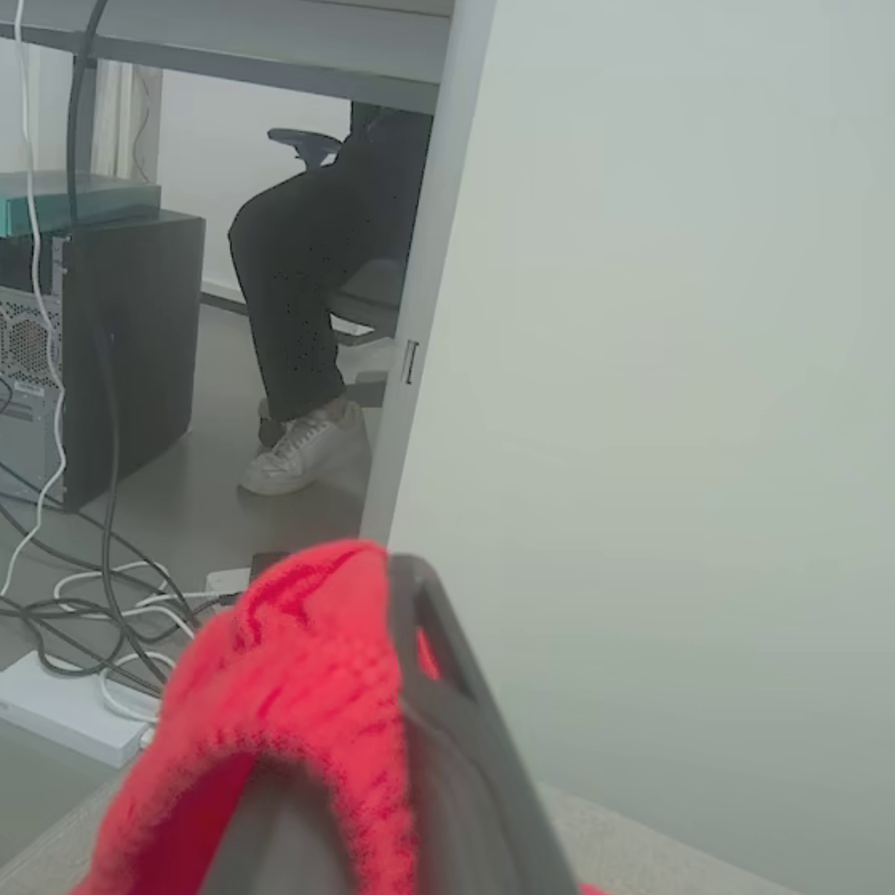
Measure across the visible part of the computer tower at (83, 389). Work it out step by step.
Physical size ≈ 44.8 cm
Edges: (81, 228), (85, 502)
Apparent size = sqrt((85 - 81)^2 + (502 - 228)^2) = 274 px
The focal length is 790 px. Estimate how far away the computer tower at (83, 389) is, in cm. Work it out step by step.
Distance = focal length * physical size / apparent size = 790 * 44.8 / 274 = 129.2 cm
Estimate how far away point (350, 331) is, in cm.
165.8
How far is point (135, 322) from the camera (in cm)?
136.5
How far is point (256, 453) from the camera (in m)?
1.744
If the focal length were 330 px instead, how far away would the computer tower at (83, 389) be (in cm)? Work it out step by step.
Distance = focal length * physical size / apparent size = 330 * 44.8 / 274 = 54.0 cm
